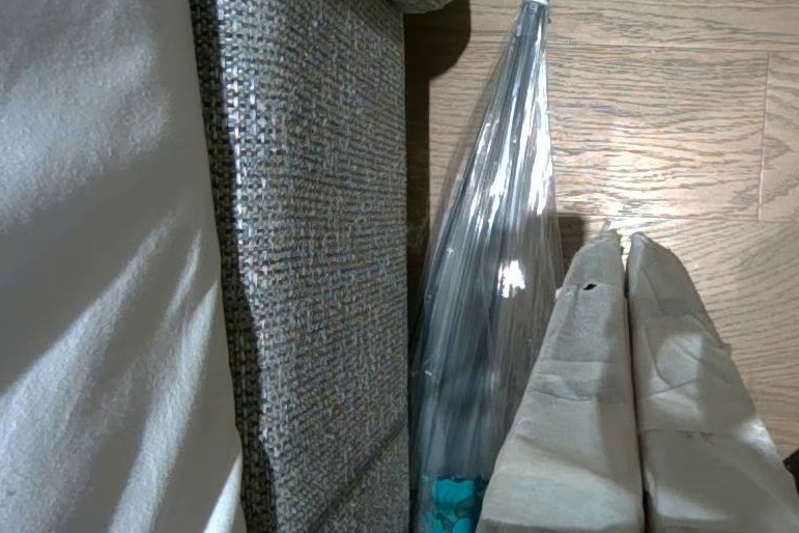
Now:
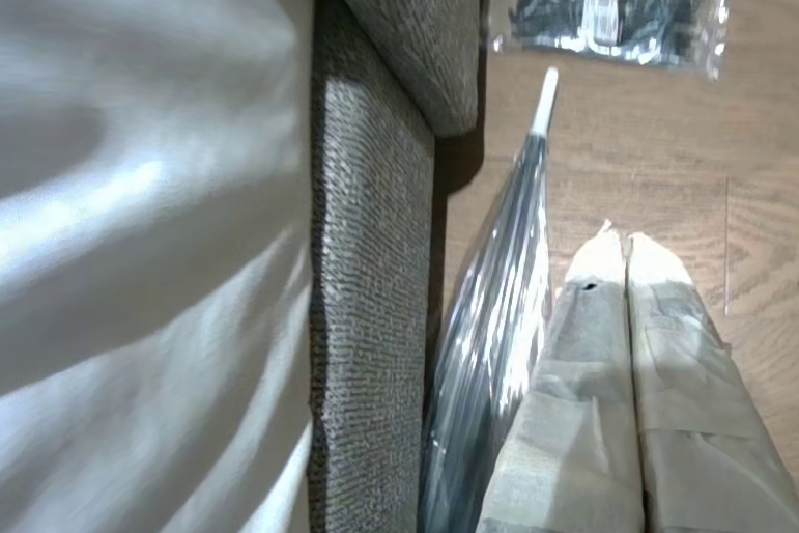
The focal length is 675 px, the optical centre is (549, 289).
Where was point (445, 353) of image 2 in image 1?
[435, 267]
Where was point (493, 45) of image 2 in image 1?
out of view
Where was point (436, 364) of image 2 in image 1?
[425, 282]
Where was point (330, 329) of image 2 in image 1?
[257, 326]
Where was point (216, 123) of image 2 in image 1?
out of view
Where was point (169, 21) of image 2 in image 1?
out of view
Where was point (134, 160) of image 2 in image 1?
out of view
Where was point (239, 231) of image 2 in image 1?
[53, 273]
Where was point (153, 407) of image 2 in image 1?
out of view
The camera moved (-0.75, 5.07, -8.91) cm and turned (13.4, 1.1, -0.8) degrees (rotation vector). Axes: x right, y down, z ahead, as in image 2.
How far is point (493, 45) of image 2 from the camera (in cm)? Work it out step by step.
Same point in image 1: out of view, so can't triangulate
Depth by eye ≈ 67.4 cm
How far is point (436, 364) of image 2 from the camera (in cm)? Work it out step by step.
Same point in image 1: (425, 282)
Lens distortion: small
With the camera's turn undone = (425, 282) rotated by (-13.4, -1.1, 0.8) degrees = (407, 441)
Shift in y = 441 − 364 = 77 px
Pixels from centre = 441 − 289 = 152 px
Depth = (focal length × move down − pixels from centre × move ahead) / shift = (675 × 5.07 − 152 × (-8.91)) / 77 = (3422.25 − (-1354.32)) / 77 = 4776.57 / 77 = 62.0 cm
